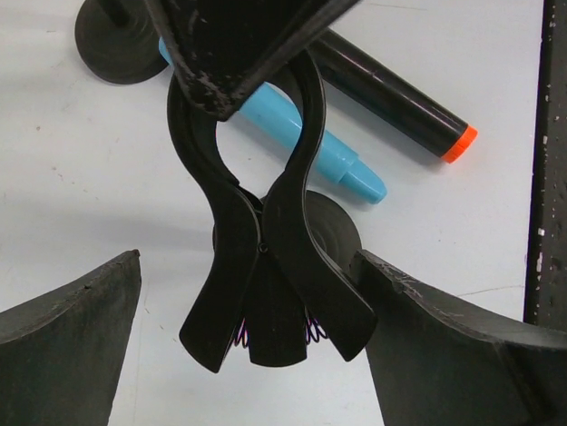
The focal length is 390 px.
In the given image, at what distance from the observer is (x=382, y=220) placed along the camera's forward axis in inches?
13.32

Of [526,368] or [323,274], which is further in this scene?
[323,274]

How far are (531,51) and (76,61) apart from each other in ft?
1.386

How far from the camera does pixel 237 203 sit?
4.03 inches

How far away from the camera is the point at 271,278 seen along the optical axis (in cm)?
10.4

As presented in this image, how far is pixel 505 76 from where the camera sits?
350 mm

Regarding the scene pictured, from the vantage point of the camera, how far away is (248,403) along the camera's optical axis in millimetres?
322

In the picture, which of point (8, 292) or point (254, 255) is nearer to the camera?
point (254, 255)

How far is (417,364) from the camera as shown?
3.72 inches

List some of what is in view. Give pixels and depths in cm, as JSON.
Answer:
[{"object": "spring clip", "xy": [269, 266], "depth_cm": 10.4}]

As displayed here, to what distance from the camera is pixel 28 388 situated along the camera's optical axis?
0.069 meters

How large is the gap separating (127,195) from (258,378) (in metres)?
0.200

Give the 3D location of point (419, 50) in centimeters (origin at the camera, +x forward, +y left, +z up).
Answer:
(35.8, -12.0, 14.5)

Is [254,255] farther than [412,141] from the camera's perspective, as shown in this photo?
No

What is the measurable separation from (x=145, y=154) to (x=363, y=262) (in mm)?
281

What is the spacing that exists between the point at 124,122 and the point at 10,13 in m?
0.190

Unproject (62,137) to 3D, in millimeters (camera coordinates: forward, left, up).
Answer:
(365, 218, 74)

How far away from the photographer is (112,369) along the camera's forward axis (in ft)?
0.377
